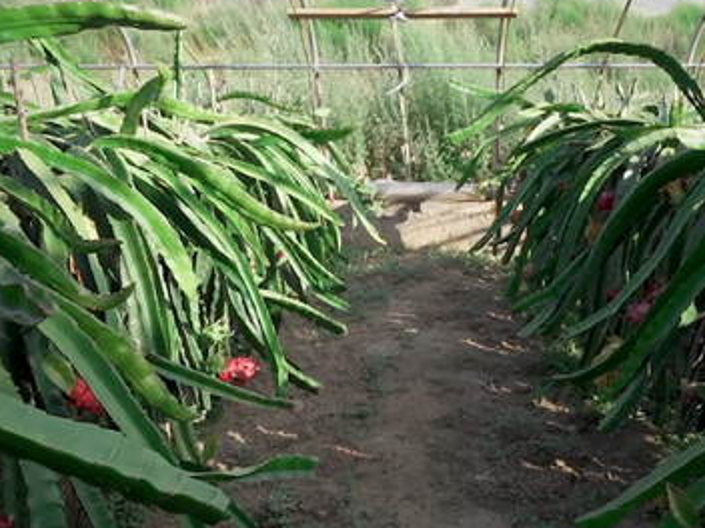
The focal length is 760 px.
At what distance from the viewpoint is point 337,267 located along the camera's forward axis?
3.91 metres

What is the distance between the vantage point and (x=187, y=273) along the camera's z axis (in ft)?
4.53

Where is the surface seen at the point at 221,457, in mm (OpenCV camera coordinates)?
(-340, 505, 2012)

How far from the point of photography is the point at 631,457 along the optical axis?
192 cm

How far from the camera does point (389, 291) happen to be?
349 centimetres

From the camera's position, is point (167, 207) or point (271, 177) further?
point (271, 177)

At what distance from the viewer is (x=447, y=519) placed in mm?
1729

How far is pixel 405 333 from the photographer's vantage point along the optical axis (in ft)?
9.59

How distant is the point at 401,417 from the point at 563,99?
3.53 metres

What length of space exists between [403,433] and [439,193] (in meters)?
2.82

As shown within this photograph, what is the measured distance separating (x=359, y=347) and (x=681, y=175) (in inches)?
64.1

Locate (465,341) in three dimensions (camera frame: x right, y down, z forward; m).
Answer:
(0.43, 0.29, 2.83)

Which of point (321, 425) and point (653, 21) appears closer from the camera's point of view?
point (321, 425)

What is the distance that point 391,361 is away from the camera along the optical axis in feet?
8.64

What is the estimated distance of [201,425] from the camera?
2197 millimetres

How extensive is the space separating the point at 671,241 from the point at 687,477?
2.27 ft

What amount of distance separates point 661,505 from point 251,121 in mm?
1580

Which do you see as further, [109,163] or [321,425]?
[321,425]

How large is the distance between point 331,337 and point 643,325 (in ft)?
6.21

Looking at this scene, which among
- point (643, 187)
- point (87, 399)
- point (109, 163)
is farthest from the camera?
point (109, 163)

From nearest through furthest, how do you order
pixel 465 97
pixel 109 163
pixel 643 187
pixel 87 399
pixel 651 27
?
pixel 87 399 → pixel 643 187 → pixel 109 163 → pixel 465 97 → pixel 651 27

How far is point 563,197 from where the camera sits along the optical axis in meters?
2.15

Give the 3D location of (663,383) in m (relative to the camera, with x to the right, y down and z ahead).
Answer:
(0.74, 0.28, 1.76)
